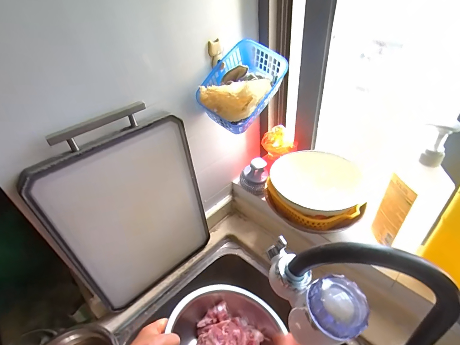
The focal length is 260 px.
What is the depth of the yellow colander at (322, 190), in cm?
60.6
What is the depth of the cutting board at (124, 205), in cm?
50.5
